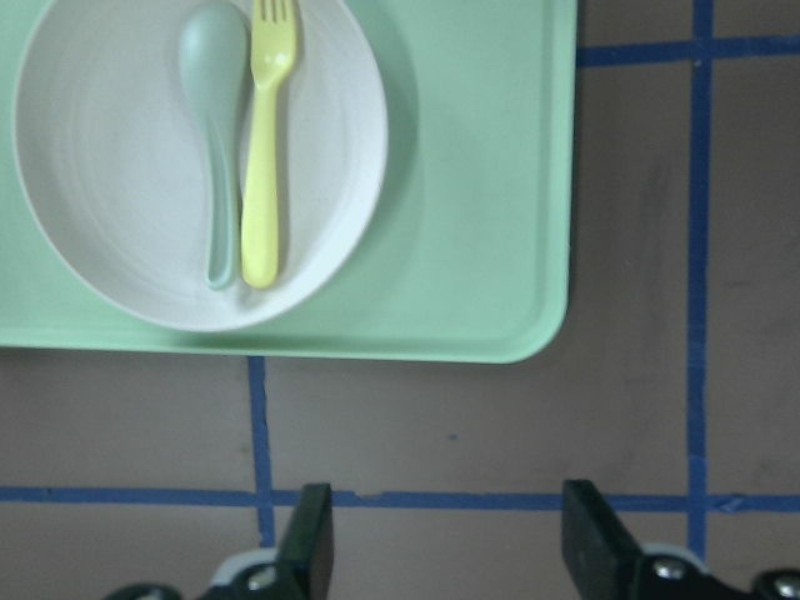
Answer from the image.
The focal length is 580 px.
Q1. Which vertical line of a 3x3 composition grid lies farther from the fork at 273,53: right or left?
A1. right

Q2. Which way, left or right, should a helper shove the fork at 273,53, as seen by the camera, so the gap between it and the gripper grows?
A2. left

